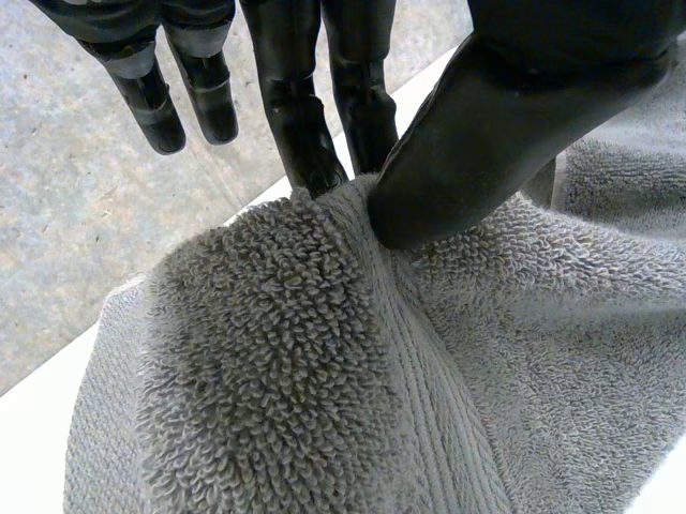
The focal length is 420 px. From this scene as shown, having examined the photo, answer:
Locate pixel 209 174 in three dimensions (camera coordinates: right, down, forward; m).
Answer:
(-0.227, -0.146, 0.709)

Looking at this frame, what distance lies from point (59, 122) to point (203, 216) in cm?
23.8

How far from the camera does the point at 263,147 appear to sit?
75.4 cm

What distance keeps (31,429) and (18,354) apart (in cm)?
15.7

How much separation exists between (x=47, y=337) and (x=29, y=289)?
3.02 inches

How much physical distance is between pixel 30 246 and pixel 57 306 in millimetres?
94

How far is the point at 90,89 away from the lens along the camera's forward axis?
1.944 ft

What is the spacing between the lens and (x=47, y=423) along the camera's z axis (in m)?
0.49

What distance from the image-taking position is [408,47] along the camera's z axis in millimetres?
902

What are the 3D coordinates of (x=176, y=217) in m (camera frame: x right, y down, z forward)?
(-0.276, -0.070, 0.690)

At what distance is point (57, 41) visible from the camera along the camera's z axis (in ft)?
1.84

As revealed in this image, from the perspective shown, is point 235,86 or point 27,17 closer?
point 27,17

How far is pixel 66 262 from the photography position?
612 mm

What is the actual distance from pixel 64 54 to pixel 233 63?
239mm

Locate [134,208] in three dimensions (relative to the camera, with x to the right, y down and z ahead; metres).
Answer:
(-0.326, -0.081, 0.651)

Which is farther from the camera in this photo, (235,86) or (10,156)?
(235,86)

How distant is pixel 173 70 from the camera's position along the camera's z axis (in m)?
0.65

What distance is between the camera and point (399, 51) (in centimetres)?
88.8

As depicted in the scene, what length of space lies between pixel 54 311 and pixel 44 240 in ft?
0.34

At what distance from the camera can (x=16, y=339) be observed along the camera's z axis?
1.944 feet
